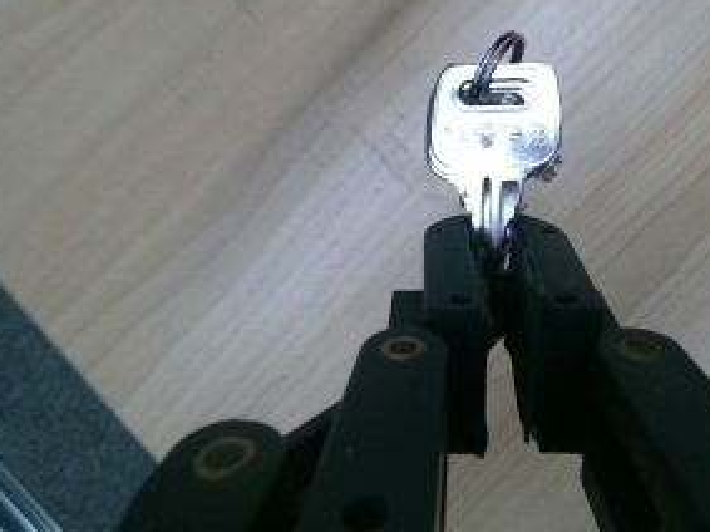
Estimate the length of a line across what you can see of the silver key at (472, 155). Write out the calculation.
True size ≈ 2.4 cm
Edge pixels: (427, 155), (555, 155)
Apparent size = 555 − 427 = 128 px
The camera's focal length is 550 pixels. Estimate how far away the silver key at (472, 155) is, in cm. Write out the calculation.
Depth = focal length × true size ÷ apparent size = 550 × 2.4 ÷ 128 = 10.3 cm
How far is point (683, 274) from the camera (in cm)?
19.7
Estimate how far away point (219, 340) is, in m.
0.210
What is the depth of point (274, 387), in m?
0.208
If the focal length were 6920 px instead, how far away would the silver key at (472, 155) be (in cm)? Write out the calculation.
Depth = focal length × true size ÷ apparent size = 6920 × 2.4 ÷ 128 = 129.8 cm
